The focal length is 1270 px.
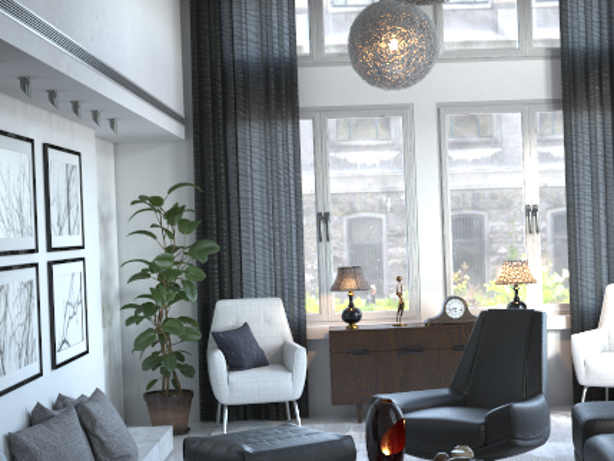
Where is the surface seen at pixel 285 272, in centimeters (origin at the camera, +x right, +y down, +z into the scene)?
(-14, 28, 851)

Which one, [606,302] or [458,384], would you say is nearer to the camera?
[458,384]

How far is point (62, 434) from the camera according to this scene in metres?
5.51

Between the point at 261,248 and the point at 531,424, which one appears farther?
the point at 261,248

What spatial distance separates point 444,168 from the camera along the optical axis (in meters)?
8.57

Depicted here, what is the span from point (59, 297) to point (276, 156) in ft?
8.22

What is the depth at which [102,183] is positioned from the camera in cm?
821

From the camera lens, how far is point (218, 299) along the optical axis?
27.8 ft

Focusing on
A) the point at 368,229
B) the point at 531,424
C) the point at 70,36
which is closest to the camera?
the point at 70,36

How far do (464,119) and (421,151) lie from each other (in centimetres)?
37

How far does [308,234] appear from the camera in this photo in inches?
340

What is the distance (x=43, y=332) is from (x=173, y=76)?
2.55 meters

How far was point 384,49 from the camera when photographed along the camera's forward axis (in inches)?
270

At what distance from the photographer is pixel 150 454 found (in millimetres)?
6614

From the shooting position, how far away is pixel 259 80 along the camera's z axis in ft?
27.7

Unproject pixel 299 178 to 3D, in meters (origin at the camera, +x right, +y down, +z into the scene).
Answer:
(-0.04, -0.35, 8.47)

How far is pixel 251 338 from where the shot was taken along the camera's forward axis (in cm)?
810

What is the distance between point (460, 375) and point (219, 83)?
3.01m

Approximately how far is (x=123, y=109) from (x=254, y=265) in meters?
2.38

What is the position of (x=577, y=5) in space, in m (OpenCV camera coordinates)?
(1.81, -1.51, 8.41)

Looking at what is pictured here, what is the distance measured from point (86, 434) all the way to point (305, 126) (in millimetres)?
3202

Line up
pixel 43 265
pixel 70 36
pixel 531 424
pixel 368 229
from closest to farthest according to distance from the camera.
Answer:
pixel 70 36 → pixel 531 424 → pixel 43 265 → pixel 368 229

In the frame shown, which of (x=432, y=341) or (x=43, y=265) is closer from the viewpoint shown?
(x=43, y=265)
